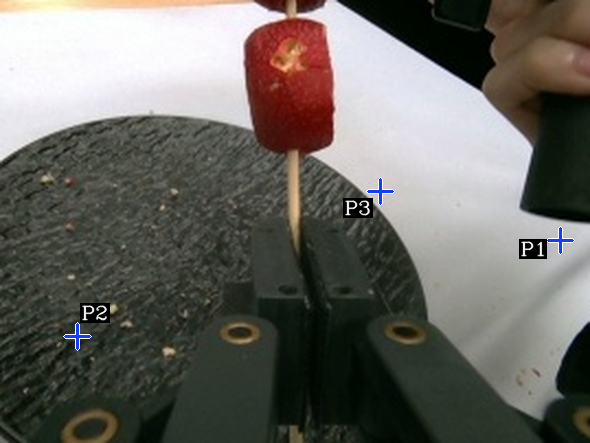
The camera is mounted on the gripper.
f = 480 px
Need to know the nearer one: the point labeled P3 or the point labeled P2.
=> point labeled P2
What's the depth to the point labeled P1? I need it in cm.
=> 34.1
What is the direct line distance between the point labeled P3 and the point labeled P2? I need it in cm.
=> 21.5
